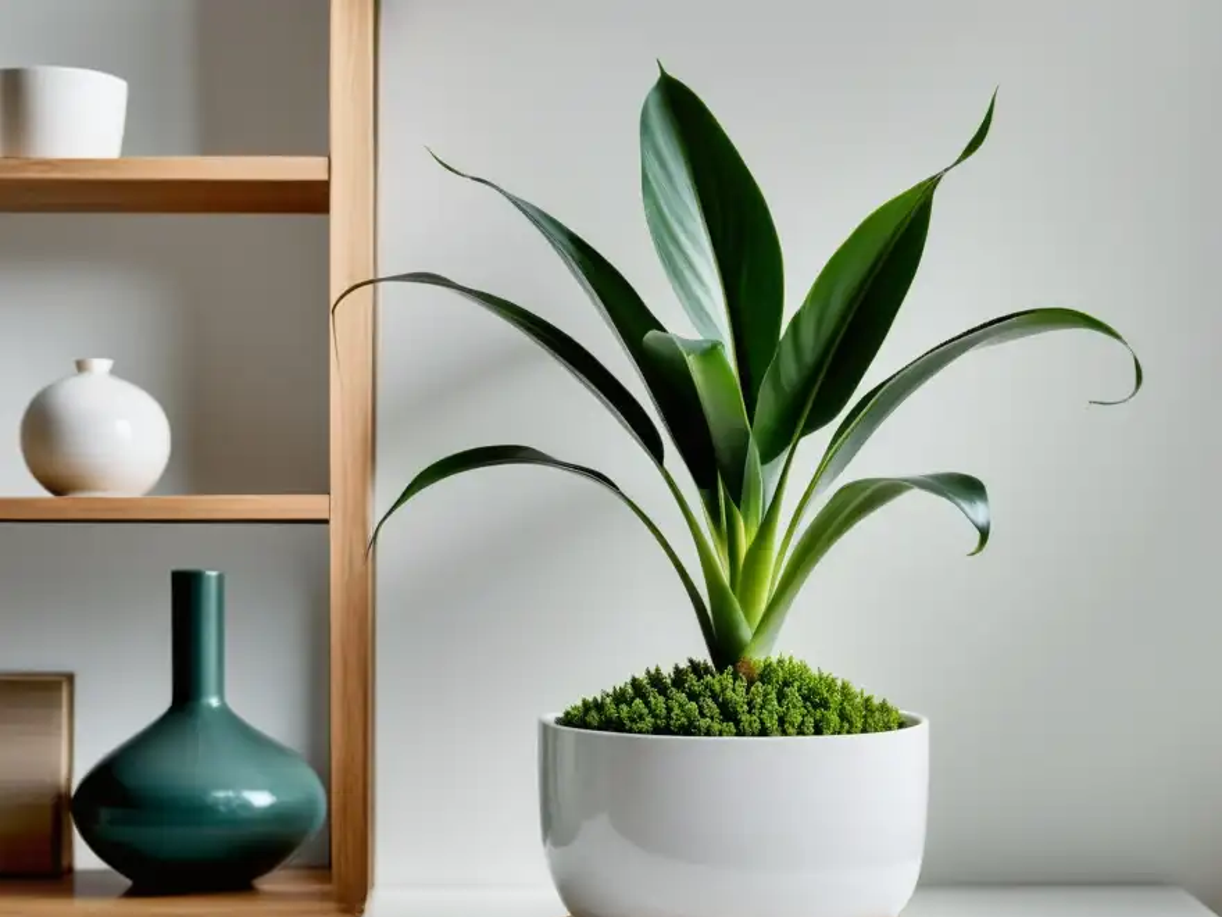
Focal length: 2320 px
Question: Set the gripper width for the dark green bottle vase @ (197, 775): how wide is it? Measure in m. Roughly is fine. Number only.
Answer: 0.12

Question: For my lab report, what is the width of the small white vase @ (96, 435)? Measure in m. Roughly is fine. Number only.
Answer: 0.08

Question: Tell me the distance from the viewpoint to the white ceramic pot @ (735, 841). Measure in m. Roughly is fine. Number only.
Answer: 1.05

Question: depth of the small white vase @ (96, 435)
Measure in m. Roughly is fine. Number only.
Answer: 1.24

